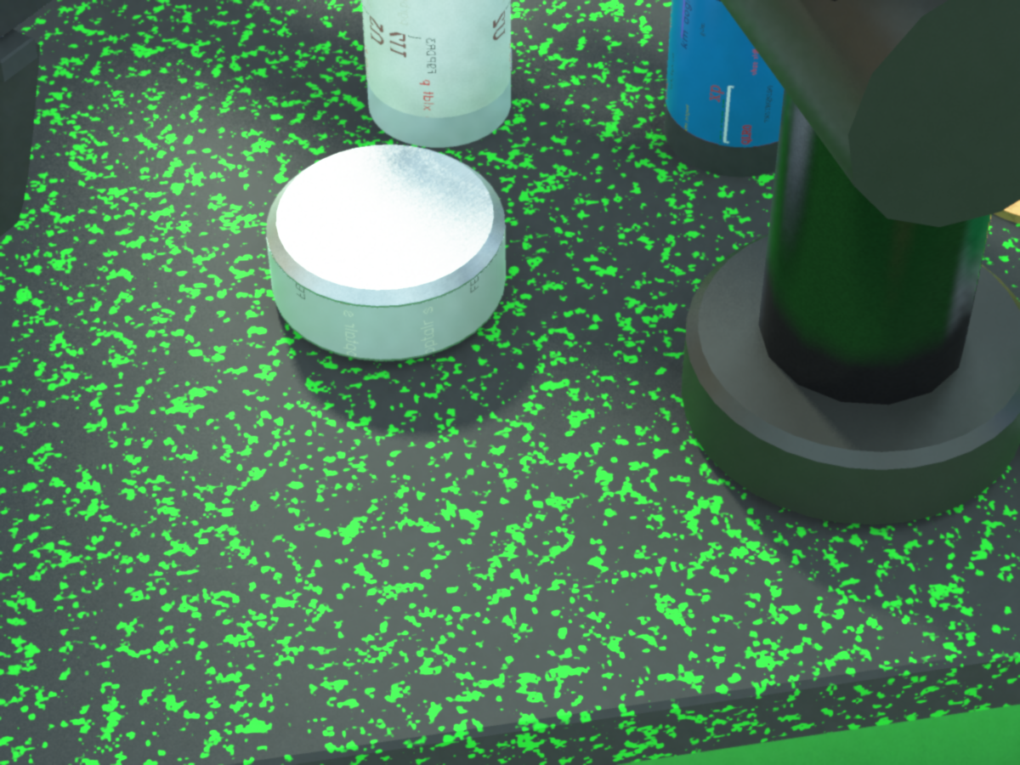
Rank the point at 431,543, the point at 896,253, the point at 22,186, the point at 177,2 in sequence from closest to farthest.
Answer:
the point at 22,186, the point at 896,253, the point at 431,543, the point at 177,2

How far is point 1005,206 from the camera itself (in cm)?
64.4

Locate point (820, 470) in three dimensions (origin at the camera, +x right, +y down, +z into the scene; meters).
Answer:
(0.100, 0.028, 0.706)

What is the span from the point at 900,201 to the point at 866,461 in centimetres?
10.8

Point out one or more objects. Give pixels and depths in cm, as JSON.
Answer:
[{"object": "can", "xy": [387, 252], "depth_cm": 76.6}]

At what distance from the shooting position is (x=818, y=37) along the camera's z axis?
1.997 feet

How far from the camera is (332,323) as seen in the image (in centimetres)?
76.5

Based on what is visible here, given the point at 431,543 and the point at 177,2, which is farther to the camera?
the point at 177,2

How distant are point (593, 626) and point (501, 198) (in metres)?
0.208

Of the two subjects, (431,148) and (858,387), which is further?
(431,148)

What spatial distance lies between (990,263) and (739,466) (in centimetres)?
15.1

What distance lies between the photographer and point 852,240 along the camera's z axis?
668 mm

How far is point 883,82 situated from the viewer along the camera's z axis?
1.936ft

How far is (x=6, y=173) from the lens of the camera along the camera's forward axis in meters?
0.518

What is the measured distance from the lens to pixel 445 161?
2.626 feet

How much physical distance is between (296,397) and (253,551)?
0.230 feet

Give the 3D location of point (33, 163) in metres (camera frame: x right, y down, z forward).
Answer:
(-0.185, -0.085, 0.854)

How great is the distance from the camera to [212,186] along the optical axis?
33.25 inches
